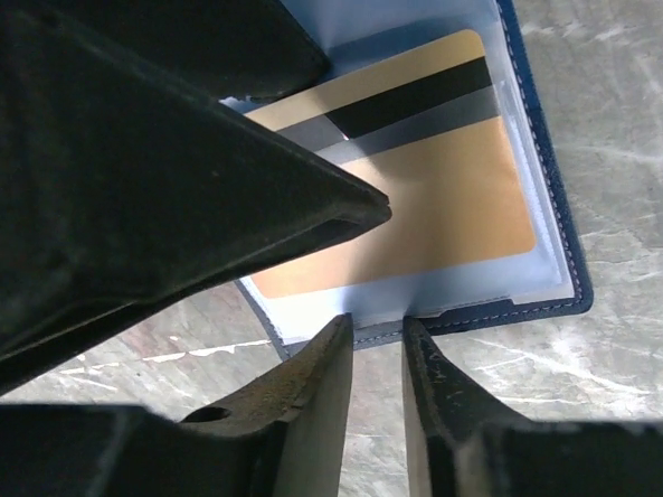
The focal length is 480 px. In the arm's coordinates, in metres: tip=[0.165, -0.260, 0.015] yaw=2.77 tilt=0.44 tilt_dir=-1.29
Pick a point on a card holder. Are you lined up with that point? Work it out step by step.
Card holder: pixel (428, 125)
Going straight down, the gripper lands at: (379, 324)
Gap right in the image ~ 0.015 m
Gap up in the image ~ 0.065 m
Image right, in the arm's axes = (cos(yaw), sin(yaw)) = (cos(2.77), sin(2.77)) = (-0.932, 0.363)
Image up, in the arm's axes = (-sin(yaw), cos(yaw)) = (-0.363, -0.932)
Move = gap right * image right + gap up * image up = 0.015 * (-0.932, 0.363) + 0.065 * (-0.363, -0.932) = (-0.038, -0.055) m
Goal = tip + move = (0.165, -0.260) + (-0.038, -0.055) = (0.127, -0.315) m
Length of the move = sqrt((-0.038)**2 + (-0.055)**2) = 0.067 m
Lined up (within 0.02 m)? 0.067 >= 0.02, so no
